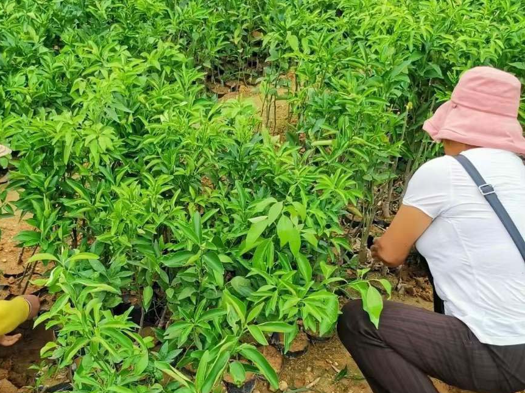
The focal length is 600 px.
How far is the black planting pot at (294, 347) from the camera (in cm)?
290.0
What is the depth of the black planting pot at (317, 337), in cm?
302.0
